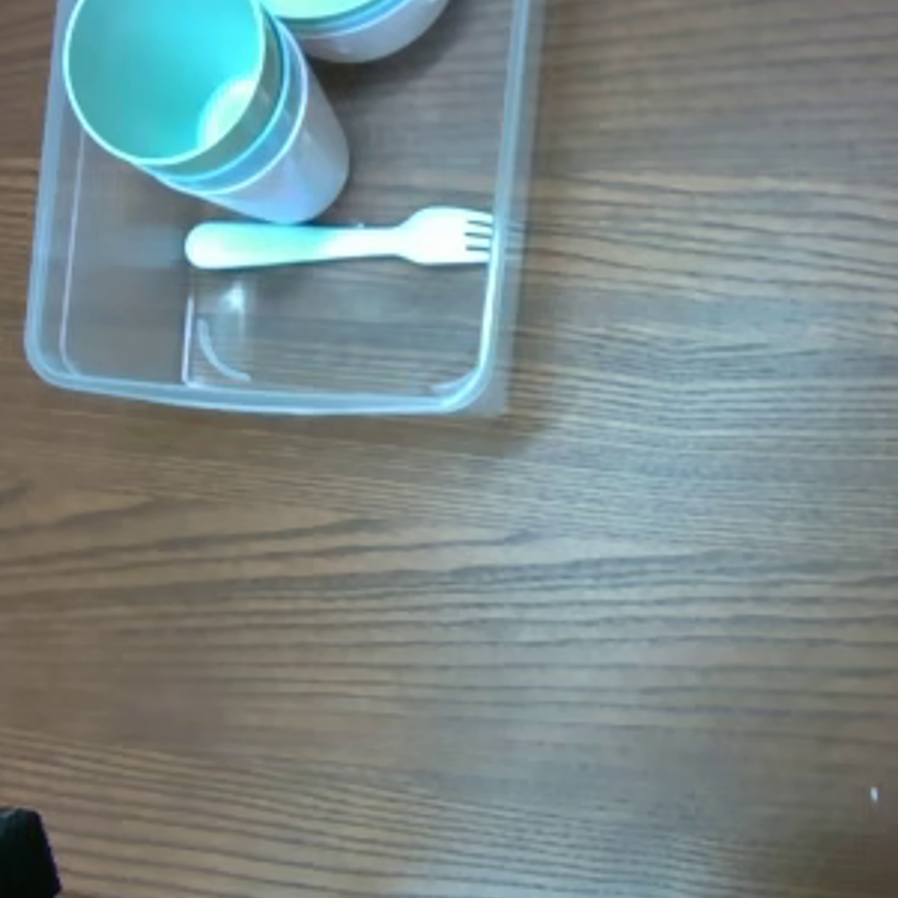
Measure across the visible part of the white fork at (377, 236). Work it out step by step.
True size ≈ 14.7 cm
Opposite edges: (186, 239), (493, 235)
Size in pixels = √((493 - 186)² + (239 - 235)²) = 307 px
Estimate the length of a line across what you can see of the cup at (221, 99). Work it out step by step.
True size ≈ 9.2 cm
Opposite edges: (70, 99), (323, 99)
Size in pixels = 323 - 70 = 253 px
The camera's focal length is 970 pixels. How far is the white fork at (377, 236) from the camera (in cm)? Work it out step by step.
Distance = focal length · true size / size in pixels = 970 · 14.7 / 307 = 46.4 cm
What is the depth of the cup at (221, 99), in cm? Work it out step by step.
Distance = focal length · true size / size in pixels = 970 · 9.2 / 253 = 35.3 cm
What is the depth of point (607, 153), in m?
0.431
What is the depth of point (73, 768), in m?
0.467
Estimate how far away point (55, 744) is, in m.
0.469
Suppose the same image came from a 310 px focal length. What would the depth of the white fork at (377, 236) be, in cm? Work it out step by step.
Distance = focal length · true size / size in pixels = 310 · 14.7 / 307 = 14.8 cm
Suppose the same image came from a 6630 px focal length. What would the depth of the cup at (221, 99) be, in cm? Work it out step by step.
Distance = focal length · true size / size in pixels = 6630 · 9.2 / 253 = 241.1 cm
